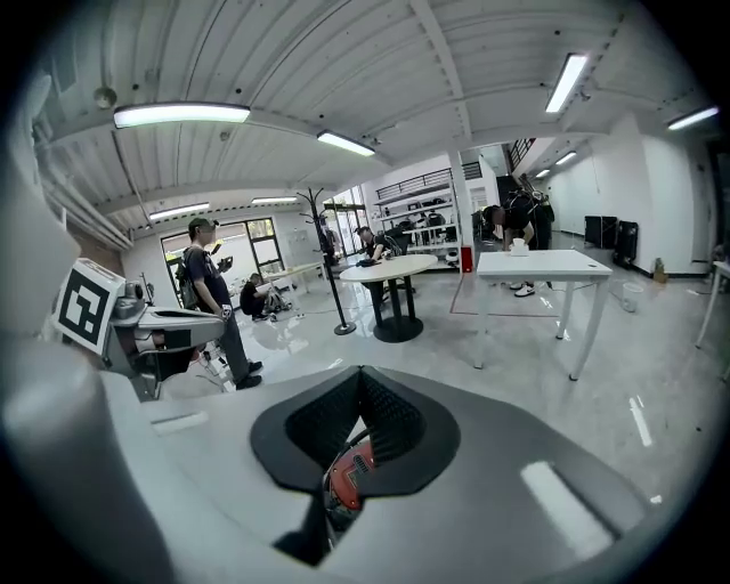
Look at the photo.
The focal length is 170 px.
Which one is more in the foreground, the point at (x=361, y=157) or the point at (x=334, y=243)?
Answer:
point at (x=361, y=157)
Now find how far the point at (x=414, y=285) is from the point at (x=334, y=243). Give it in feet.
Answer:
10.8
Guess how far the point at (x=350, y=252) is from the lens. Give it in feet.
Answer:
18.8
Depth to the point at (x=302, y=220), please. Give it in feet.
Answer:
18.0
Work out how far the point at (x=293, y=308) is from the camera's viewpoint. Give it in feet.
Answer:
11.0
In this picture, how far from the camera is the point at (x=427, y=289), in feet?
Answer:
9.1
